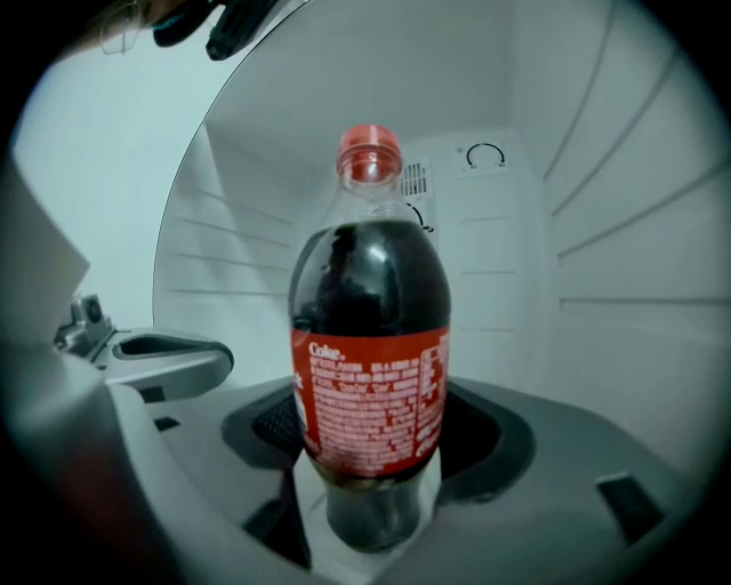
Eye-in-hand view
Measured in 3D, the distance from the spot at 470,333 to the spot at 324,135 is 0.299 metres.
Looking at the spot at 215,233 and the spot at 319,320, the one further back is the spot at 215,233.
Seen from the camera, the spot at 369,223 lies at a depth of 0.057 metres.
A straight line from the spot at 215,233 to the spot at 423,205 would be 0.259 metres long.
